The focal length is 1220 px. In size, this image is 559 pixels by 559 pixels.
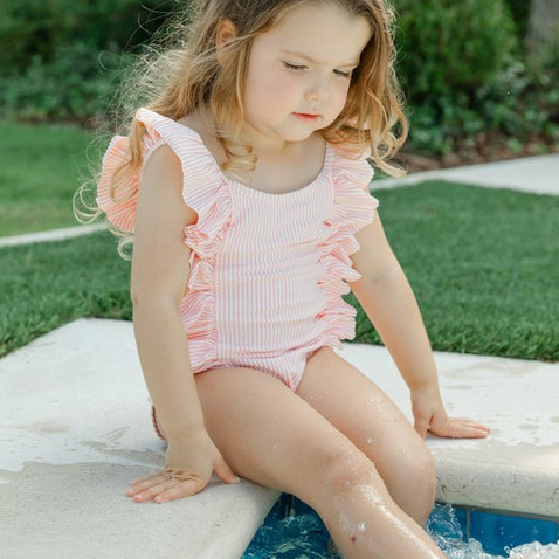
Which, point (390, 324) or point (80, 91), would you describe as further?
point (80, 91)

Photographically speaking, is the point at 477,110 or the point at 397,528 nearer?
the point at 397,528

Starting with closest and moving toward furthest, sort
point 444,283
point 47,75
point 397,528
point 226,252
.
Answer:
1. point 397,528
2. point 226,252
3. point 444,283
4. point 47,75

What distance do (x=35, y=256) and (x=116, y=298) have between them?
0.82 m

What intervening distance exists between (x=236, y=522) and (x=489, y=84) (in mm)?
6102

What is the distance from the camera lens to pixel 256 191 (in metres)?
2.52

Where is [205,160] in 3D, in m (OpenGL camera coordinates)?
(-0.15, 0.24, -2.43)

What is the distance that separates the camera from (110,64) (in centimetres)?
920

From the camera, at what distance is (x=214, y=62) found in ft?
8.08

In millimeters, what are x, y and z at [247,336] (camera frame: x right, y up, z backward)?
(-68, -120, -2580)

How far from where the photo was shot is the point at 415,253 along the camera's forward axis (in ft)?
15.5

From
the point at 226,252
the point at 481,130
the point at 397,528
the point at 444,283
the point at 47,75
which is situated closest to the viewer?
the point at 397,528

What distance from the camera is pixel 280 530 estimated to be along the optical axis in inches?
101

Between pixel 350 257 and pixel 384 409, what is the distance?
373 millimetres

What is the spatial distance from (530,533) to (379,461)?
39 cm

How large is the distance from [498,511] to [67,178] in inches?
183

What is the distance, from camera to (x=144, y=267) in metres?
2.37

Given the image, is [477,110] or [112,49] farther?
[112,49]

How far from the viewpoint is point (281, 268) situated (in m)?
2.60

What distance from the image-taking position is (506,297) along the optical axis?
405 cm

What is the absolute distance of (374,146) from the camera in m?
2.68

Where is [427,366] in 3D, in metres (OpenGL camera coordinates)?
(0.33, -0.20, -2.72)

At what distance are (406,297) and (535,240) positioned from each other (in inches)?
95.7
